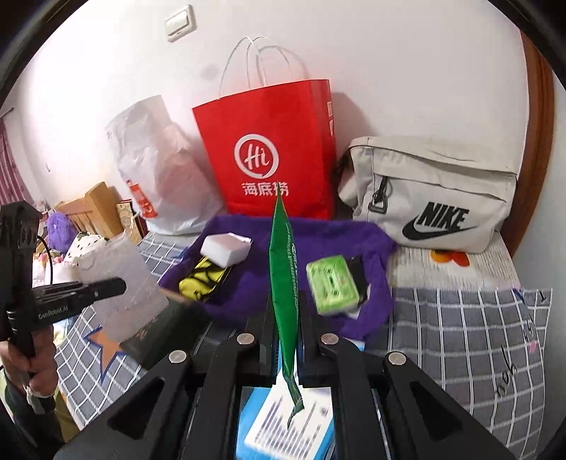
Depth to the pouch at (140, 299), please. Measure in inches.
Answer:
8.3 inches.
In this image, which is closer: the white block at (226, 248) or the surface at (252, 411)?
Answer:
The surface at (252, 411).
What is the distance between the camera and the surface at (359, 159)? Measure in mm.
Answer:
322 millimetres.
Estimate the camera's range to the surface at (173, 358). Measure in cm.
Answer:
6.2 centimetres.
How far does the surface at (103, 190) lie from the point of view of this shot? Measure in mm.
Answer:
690 millimetres.
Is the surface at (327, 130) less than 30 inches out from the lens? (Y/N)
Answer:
Y.
